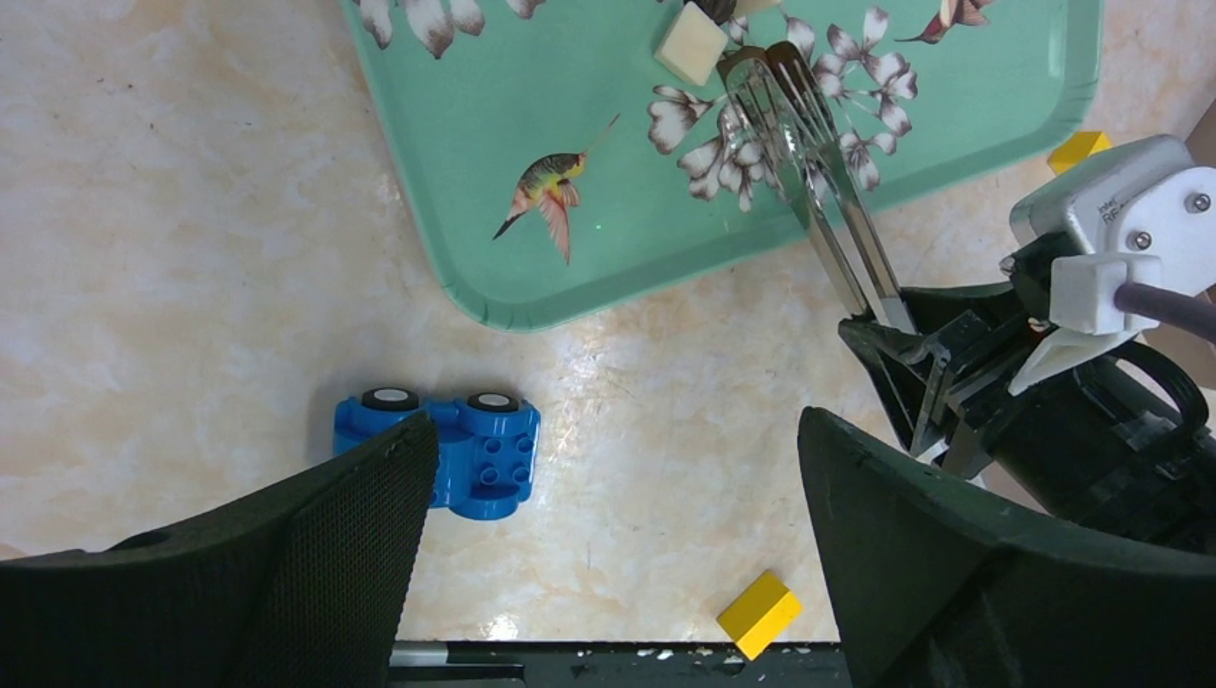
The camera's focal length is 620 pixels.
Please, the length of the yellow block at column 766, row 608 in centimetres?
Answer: about 4.8 centimeters
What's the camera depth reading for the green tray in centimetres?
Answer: about 27.9 centimeters
